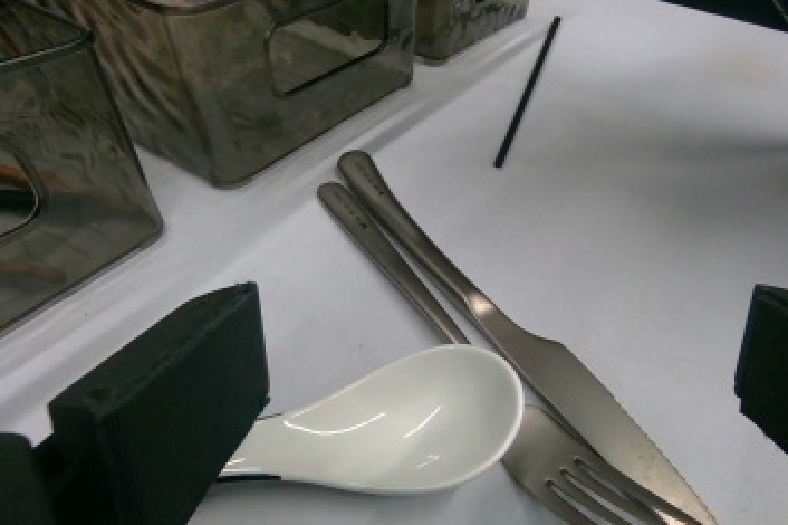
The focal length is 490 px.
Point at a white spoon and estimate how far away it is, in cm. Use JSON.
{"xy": [409, 432], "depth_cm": 14.2}
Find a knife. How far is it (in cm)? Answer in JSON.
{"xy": [548, 365], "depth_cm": 16.9}
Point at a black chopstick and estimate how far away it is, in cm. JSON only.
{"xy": [550, 34], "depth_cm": 38.8}
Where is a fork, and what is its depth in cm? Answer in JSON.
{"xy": [561, 472], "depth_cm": 14.4}
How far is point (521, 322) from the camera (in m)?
0.19
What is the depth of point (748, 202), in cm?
26.1
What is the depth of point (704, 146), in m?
0.30
